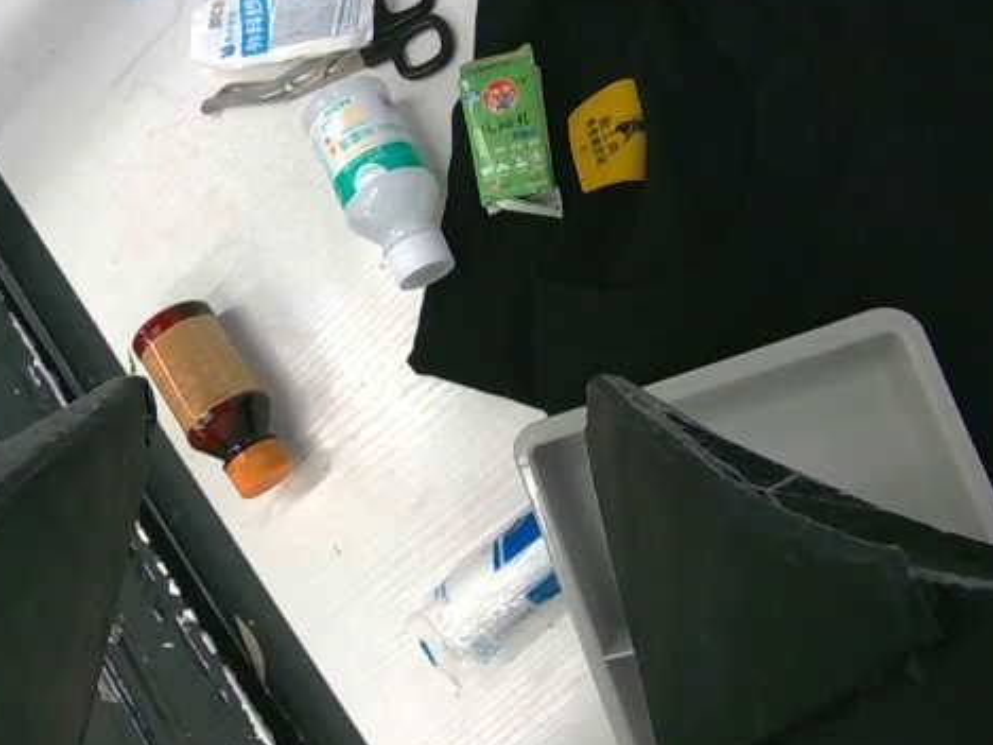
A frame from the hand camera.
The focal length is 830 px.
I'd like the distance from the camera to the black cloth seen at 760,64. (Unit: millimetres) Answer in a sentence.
The black cloth seen at 760,64 lies at roughly 331 millimetres from the camera.
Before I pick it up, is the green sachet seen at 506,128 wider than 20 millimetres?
yes
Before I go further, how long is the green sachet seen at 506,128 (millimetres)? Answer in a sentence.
Based on the photo, the length of the green sachet seen at 506,128 is estimated at 70 millimetres.
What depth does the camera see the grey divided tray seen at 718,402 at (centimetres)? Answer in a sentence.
The range from the camera to the grey divided tray seen at 718,402 is 30.9 centimetres.
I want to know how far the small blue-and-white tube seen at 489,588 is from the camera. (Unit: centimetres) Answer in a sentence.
The depth of the small blue-and-white tube seen at 489,588 is 34.4 centimetres.
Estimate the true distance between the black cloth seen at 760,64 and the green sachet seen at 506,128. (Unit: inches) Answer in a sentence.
The black cloth seen at 760,64 and the green sachet seen at 506,128 are 4.1 inches apart.
